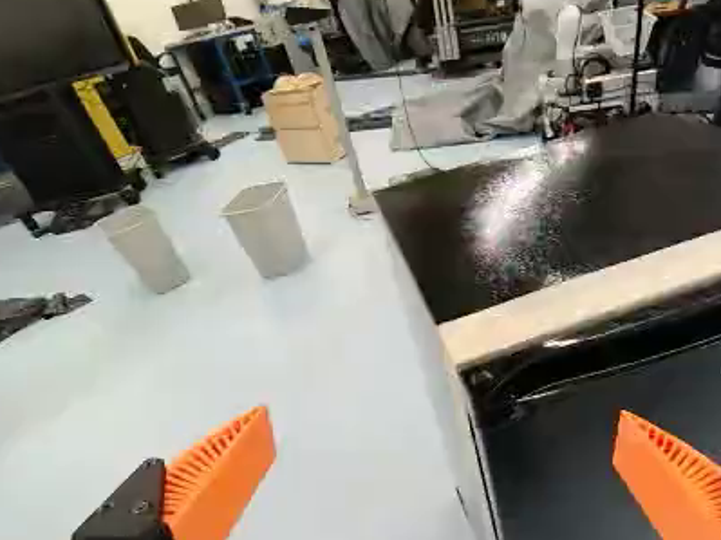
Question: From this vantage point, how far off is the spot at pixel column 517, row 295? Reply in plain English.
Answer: Depth: 1.1 ft.

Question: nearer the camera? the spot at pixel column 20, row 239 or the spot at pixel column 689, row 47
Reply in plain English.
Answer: The spot at pixel column 689, row 47, I think.

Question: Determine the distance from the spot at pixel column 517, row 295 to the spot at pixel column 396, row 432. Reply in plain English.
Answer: Just about 3.3 ft.

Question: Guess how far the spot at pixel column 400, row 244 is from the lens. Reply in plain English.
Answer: 1.6 ft, roughly.

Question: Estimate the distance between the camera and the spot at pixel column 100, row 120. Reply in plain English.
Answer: 16.4 ft from the camera.

